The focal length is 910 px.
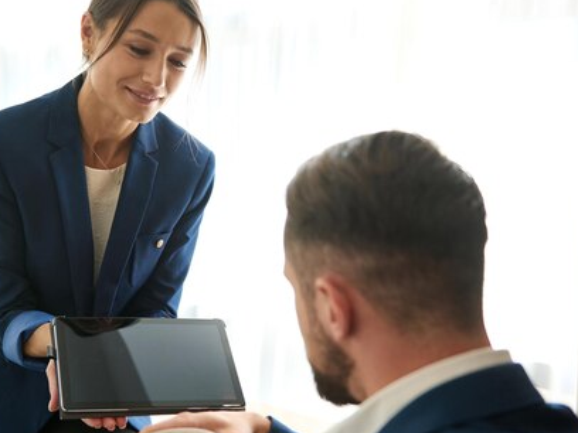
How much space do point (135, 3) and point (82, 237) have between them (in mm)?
441

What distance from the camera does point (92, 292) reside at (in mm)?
1717

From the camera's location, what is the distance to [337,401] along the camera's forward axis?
3.36 ft

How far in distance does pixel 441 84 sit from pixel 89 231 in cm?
85

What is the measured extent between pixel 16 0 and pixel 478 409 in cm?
231

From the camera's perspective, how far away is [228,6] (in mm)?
2376

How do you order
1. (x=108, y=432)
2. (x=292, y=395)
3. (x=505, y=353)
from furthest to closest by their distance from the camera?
(x=292, y=395) > (x=108, y=432) > (x=505, y=353)

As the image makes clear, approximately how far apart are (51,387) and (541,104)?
3.78 feet

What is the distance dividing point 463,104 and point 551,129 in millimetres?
199

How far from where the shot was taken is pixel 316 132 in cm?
223

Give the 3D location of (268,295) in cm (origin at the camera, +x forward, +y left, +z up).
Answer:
(233, 5, -20)

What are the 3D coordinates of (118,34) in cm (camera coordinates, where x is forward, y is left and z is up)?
(163, 31, 33)

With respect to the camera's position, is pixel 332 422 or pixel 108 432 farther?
pixel 332 422

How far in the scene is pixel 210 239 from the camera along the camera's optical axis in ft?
7.95

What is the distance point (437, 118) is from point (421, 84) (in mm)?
91

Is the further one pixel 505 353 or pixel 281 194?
pixel 281 194

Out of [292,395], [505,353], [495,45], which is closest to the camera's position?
[505,353]

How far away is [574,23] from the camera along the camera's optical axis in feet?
6.19

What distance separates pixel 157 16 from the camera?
163cm

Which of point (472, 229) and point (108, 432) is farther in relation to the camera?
point (108, 432)

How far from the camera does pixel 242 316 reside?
240cm

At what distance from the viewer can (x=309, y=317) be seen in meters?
1.00

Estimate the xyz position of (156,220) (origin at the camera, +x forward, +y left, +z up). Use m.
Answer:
(1.75, 0.26, -0.01)
